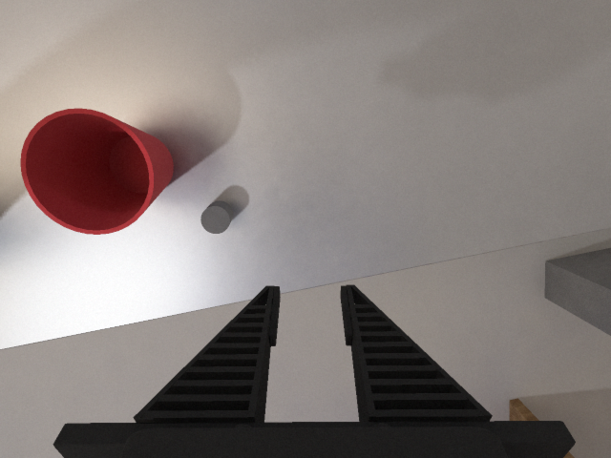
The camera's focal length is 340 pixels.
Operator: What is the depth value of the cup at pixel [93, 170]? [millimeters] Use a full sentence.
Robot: The camera sees the cup at pixel [93, 170] at a depth of 278 mm.
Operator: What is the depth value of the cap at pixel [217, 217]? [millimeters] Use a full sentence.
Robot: The camera sees the cap at pixel [217, 217] at a depth of 297 mm.
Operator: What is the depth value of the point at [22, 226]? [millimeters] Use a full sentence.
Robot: The camera sees the point at [22, 226] at a depth of 310 mm.
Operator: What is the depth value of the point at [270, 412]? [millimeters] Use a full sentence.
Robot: The camera sees the point at [270, 412] at a depth of 1116 mm.
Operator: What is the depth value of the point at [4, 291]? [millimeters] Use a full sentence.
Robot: The camera sees the point at [4, 291] at a depth of 323 mm.
